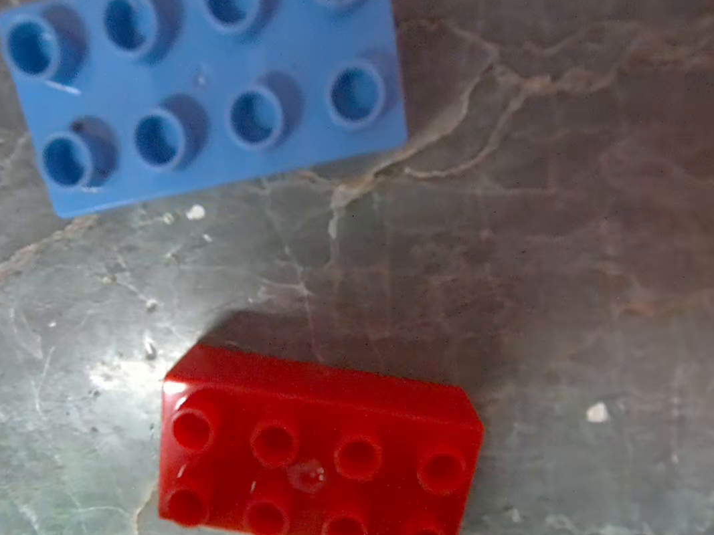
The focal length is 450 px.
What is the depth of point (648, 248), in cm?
9.5
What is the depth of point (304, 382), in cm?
9.5
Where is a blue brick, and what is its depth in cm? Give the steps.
Location: (204, 73)
Edge pixels: (23, 108), (393, 28)
Size in pixels = sqrt((393 - 23)^2 + (108 - 28)^2) = 379 px
True size ≈ 6.3 cm
Depth = focal length * true size / size in pixels = 450 * 6.3 / 379 = 7.5 cm
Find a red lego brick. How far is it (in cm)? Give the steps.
Location: (302, 452)
Edge pixels: (162, 430), (470, 481)
Size in pixels = sqrt((470 - 162)^2 + (481 - 430)^2) = 312 px
True size ≈ 6.2 cm
Depth = focal length * true size / size in pixels = 450 * 6.2 / 312 = 8.9 cm
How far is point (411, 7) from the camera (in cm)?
8.6
